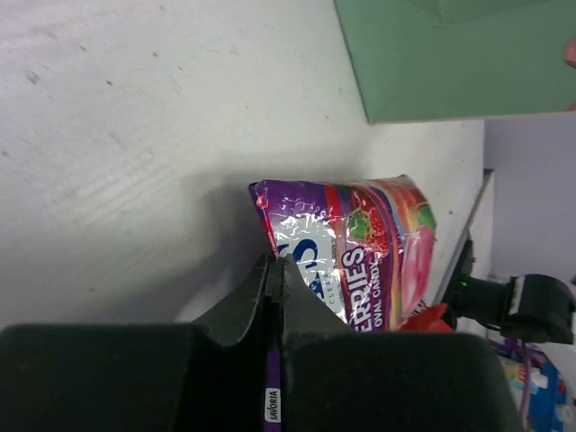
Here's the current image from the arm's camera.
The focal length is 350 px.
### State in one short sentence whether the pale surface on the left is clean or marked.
It is marked with scuffs and small spots.

### Are the camera and the crinkly purple candy pack at (356, 262) separated by more than 9 in?
no

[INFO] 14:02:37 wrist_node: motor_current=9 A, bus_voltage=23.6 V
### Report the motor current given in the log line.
9 A

### Between the spot at (90, 126) and the spot at (385, 162), which is further from where the shot was taken? Reply in plain English.
The spot at (385, 162).

### Which is at less depth: the spot at (515, 155) or the spot at (341, 317)? Reply in plain English.
Pretty sure it's the spot at (341, 317).

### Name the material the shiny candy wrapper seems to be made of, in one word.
Plastic

### Who is nearer to the camera, the spot at (544, 297) or the spot at (187, 183)? Reply in plain English.
The spot at (187, 183) is nearer.

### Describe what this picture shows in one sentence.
A dark gripper is at a colourful, mostly purple candy packet on a scuffed whitish surface, with part of a green object at the top right.

